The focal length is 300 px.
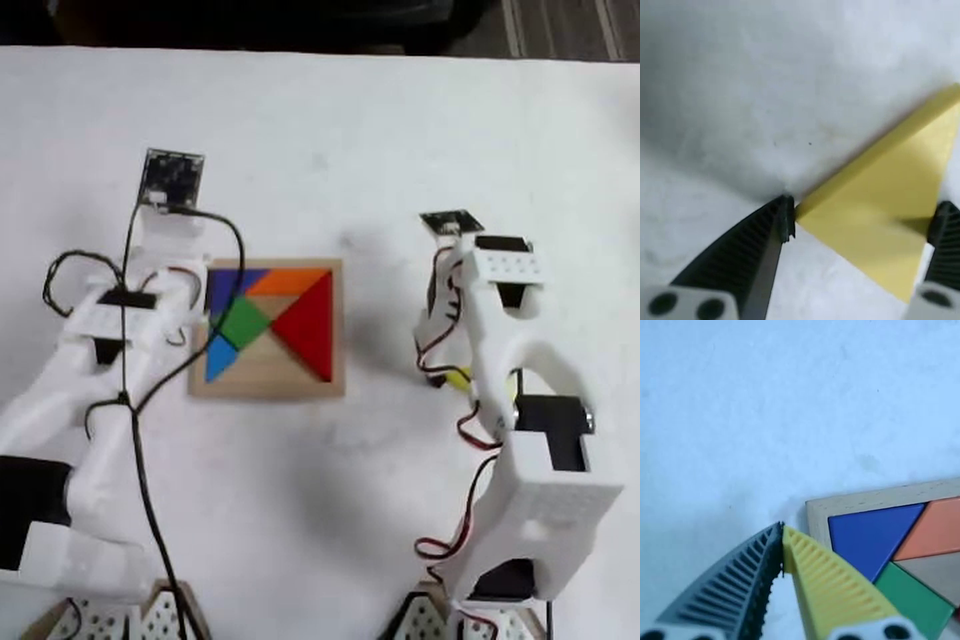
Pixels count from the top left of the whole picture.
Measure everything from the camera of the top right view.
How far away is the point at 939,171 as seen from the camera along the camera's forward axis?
111 millimetres

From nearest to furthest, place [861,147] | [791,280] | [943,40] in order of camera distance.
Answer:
[943,40] < [861,147] < [791,280]

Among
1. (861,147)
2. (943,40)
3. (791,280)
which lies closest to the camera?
(943,40)

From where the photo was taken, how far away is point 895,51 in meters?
0.095

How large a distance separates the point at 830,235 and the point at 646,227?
88 millimetres

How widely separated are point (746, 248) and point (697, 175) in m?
0.045

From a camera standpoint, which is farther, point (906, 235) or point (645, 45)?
point (906, 235)

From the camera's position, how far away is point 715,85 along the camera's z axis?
0.105 m

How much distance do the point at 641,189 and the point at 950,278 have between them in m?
0.124

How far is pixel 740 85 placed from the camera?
10.5cm

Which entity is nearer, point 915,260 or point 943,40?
point 943,40

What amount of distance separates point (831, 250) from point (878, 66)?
89 millimetres

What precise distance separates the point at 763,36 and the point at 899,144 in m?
0.058

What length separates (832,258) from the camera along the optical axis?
0.148m

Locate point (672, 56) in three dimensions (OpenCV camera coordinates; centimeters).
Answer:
(-4.2, -3.4, 10.1)

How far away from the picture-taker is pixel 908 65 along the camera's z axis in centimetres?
9.7

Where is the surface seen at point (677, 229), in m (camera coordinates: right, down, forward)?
(-0.058, 0.033, 0.146)

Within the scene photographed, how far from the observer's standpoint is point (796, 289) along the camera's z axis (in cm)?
16.4

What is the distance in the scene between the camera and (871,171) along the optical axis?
112 millimetres

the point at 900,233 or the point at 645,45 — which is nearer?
the point at 645,45

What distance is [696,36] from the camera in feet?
0.318

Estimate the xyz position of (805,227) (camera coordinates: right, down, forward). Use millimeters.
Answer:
(2, 29, 127)

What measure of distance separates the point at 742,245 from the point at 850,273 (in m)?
0.077
